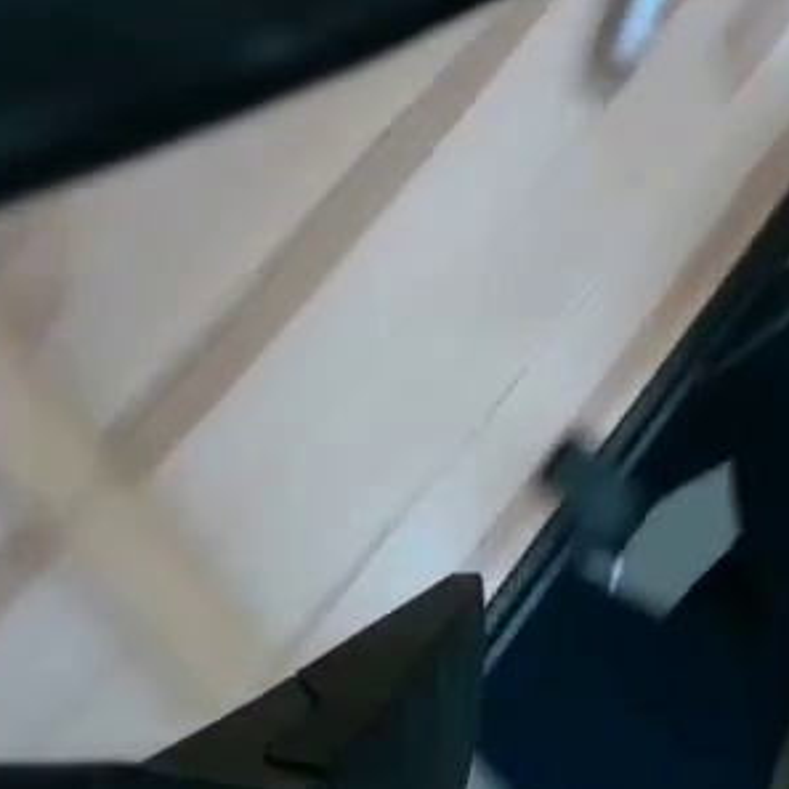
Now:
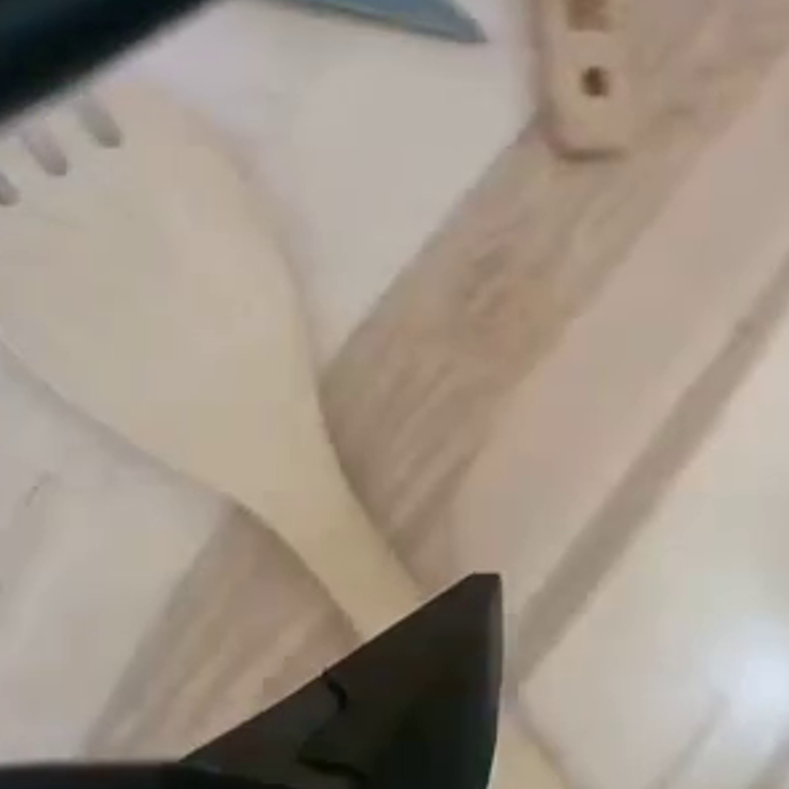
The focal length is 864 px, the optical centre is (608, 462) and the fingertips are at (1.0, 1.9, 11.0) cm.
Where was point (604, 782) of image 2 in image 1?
[267, 596]
